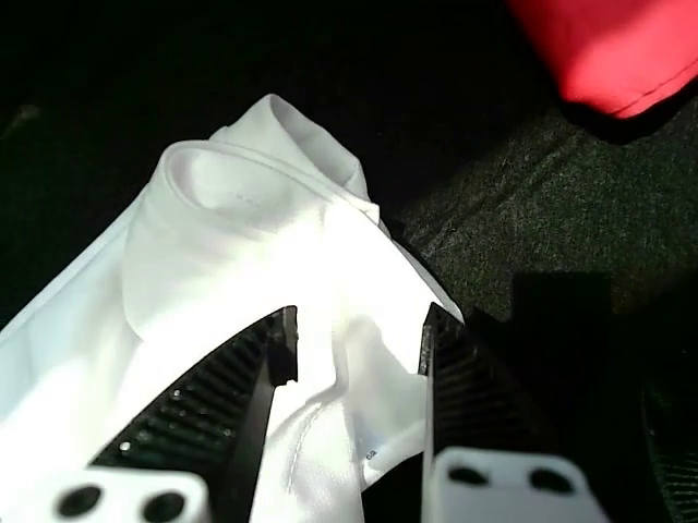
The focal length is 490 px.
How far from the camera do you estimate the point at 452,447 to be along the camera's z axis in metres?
0.08

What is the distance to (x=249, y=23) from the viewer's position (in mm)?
175

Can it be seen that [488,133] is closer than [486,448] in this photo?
No

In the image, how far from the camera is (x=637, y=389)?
0.20m

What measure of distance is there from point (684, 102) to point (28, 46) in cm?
23.7

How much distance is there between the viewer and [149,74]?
17.6cm

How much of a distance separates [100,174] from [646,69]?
18.4cm

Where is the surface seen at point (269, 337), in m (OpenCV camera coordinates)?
(-0.017, 0.021, 0.125)

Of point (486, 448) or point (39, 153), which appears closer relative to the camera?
point (486, 448)

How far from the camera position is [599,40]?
0.497 feet

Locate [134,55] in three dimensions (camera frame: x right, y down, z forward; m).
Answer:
(-0.071, -0.070, 0.175)

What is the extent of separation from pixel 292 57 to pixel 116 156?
0.07 m

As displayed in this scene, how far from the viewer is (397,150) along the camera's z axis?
0.597 ft

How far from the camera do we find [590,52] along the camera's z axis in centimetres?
15.3

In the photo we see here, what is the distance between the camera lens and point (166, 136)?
7.03 inches

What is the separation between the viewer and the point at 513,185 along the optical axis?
185mm

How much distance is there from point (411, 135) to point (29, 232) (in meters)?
0.14

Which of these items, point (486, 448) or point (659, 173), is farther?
point (659, 173)

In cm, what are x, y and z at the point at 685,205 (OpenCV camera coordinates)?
(13.1, -1.8, 18.8)

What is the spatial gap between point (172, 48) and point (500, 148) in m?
0.12

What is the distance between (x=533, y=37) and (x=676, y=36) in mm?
41
